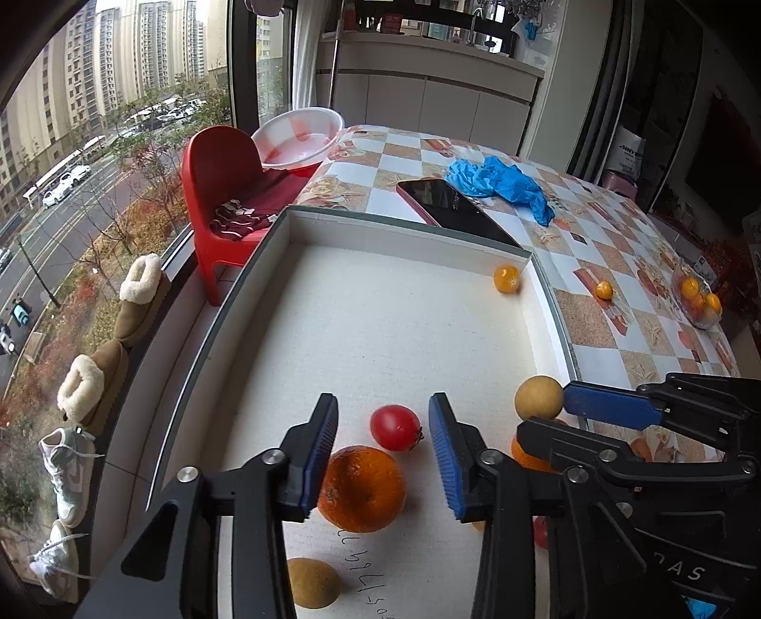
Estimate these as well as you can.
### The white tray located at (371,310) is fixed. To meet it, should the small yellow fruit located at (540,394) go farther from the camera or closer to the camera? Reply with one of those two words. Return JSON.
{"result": "farther"}

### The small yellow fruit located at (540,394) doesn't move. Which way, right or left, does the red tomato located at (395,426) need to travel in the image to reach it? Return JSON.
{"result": "right"}

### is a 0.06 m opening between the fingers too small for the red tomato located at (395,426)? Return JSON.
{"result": false}

